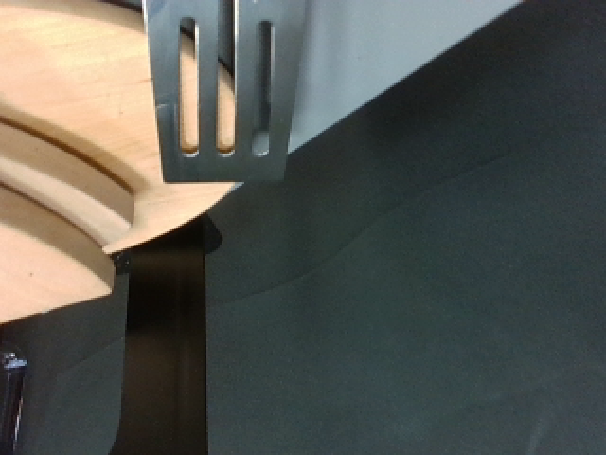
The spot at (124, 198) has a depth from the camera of 20.0 centimeters.
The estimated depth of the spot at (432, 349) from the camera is 32.6 centimeters.
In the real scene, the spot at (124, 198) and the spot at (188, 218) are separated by 3.6 centimeters, point to point.
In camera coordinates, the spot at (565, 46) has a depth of 34.0 centimeters.
